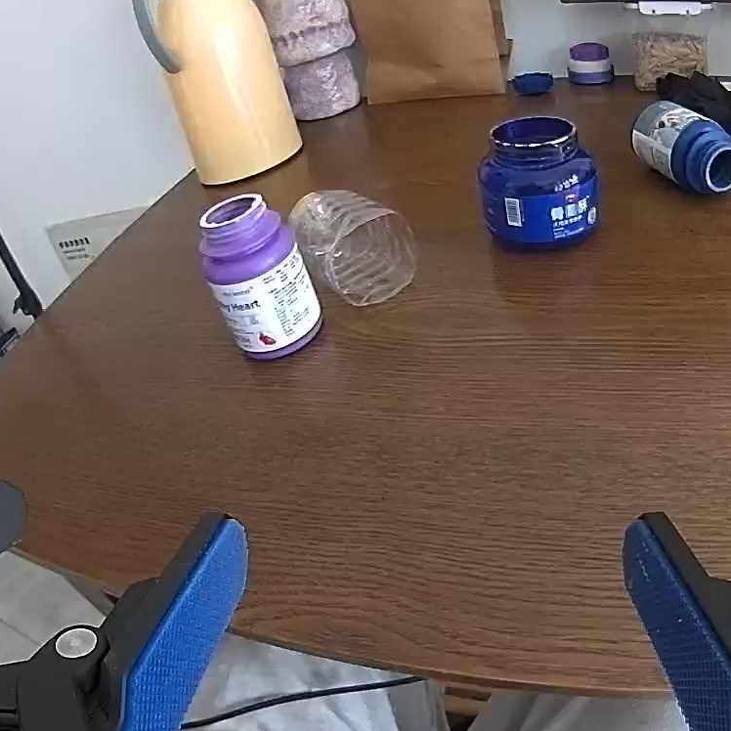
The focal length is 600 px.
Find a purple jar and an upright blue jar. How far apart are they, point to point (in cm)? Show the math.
Purple jar: pixel (257, 277), depth ≈ 35.0 cm
Upright blue jar: pixel (540, 184), depth ≈ 39.3 cm
Offset in the image plane ≈ 19.1 cm
Depth offset = 39.3 − 35.0 = 4.3 cm
Straight-line distance = √(offset in the image plane² + depth offset²) = √(19.1² + 4.3²) = 19.6 cm
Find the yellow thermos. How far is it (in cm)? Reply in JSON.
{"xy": [226, 64], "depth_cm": 59.3}
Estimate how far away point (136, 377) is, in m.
0.410
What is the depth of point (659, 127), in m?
0.453
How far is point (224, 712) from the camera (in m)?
0.320
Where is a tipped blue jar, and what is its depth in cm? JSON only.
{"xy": [687, 148], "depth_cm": 42.8}
